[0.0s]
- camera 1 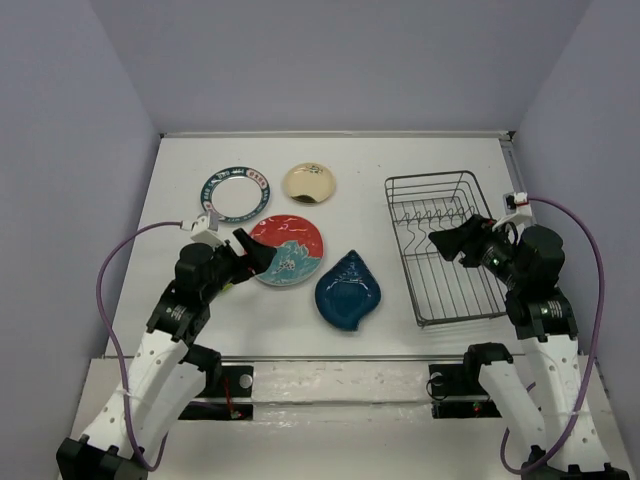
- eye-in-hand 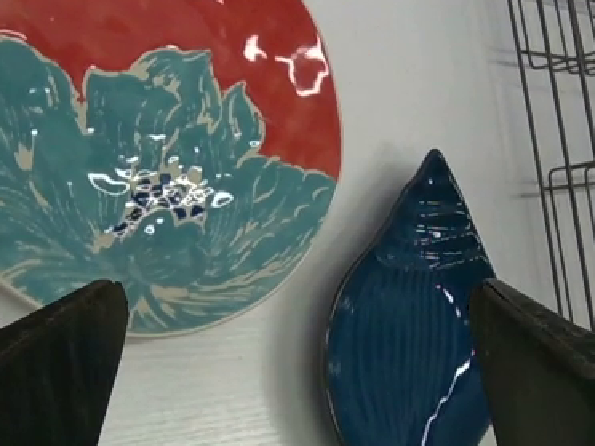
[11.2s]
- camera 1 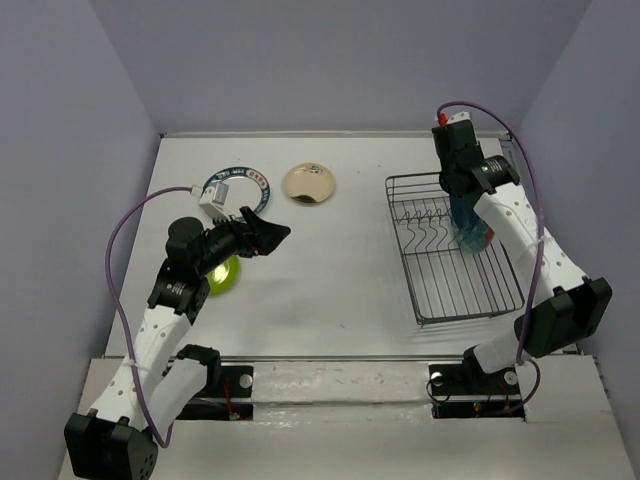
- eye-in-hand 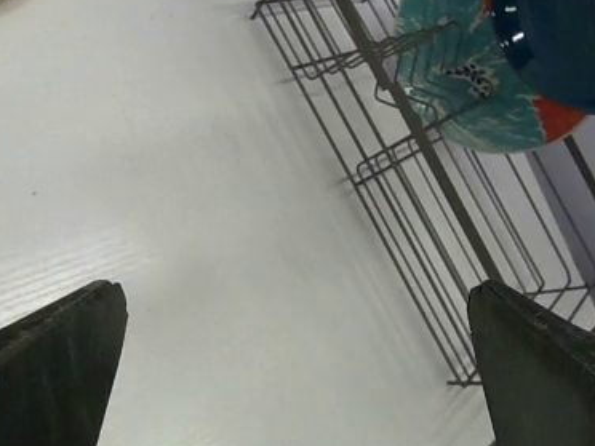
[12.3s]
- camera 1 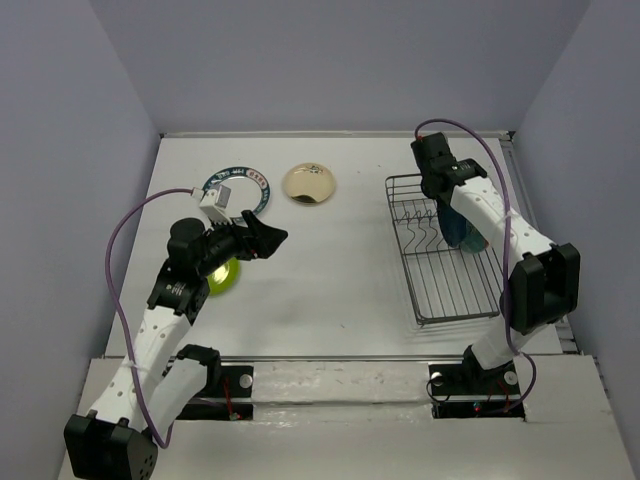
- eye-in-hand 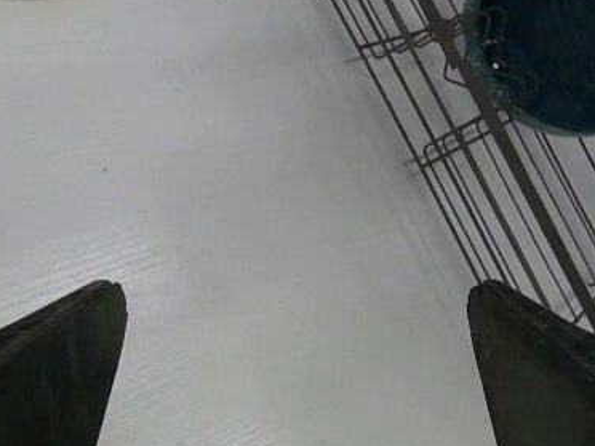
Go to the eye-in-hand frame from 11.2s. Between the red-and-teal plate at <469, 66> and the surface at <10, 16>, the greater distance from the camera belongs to the red-and-teal plate at <469, 66>.
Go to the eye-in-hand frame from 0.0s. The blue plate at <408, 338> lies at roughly 37cm from the camera.
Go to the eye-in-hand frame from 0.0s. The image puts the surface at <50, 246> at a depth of 25cm.
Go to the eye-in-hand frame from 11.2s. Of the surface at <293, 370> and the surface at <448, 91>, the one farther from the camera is the surface at <448, 91>.
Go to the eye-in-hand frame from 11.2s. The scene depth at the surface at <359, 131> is 58cm.
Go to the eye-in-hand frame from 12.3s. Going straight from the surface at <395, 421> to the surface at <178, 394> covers 16cm.
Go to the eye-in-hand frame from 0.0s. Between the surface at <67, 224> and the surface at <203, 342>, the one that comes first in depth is the surface at <67, 224>.
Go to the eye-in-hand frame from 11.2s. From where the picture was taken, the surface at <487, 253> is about 45cm away.
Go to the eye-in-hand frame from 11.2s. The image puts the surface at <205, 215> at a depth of 43cm.
